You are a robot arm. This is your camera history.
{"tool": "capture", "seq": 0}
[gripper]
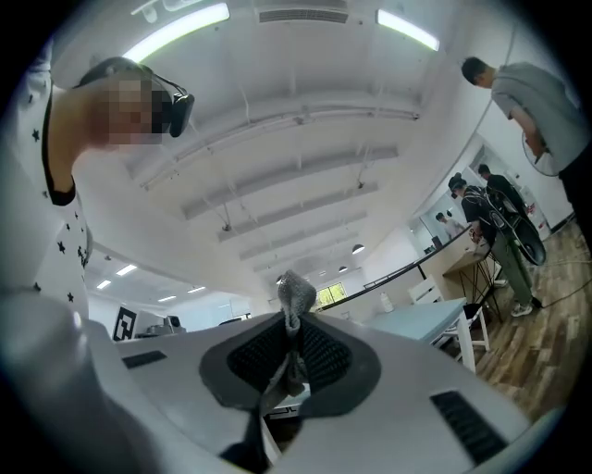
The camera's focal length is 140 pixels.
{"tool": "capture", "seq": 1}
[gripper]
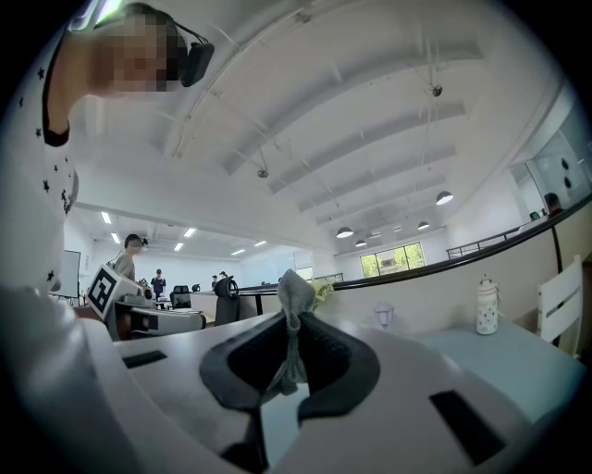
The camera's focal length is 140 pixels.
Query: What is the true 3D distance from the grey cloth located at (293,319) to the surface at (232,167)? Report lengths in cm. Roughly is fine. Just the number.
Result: 332
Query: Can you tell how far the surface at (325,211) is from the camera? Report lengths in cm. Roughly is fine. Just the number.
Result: 509
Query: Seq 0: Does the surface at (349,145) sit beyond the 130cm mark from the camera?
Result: Yes
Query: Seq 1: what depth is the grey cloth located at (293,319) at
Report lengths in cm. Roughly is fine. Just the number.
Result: 10
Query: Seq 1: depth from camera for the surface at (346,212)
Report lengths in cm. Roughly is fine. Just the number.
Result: 505
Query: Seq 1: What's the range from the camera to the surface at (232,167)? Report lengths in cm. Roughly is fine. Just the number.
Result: 263
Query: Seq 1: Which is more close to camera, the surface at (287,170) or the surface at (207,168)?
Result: surface at (207,168)
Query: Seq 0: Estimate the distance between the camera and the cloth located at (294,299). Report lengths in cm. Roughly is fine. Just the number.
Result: 10
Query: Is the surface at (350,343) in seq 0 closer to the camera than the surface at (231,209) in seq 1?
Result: Yes
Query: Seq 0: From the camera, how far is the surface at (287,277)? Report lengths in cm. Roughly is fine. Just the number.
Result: 11
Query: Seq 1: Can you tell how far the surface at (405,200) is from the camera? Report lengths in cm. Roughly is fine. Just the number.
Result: 431
